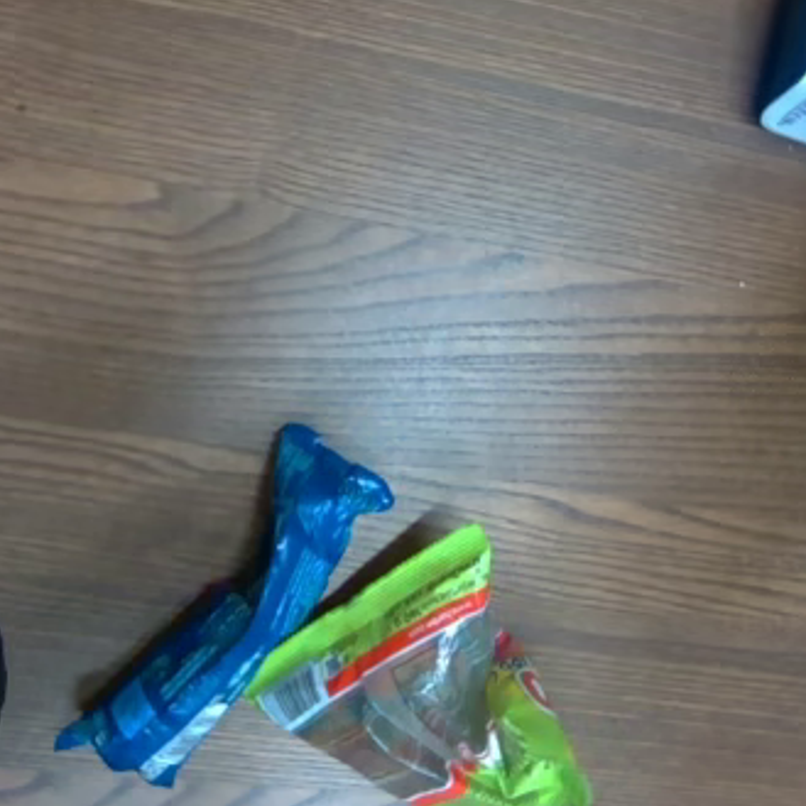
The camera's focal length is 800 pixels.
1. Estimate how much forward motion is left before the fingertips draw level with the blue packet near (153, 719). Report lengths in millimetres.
Something like 169 millimetres.
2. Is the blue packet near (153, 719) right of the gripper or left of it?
I'm going with left.
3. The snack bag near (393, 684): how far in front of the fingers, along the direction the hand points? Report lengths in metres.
Still 0.18 metres.
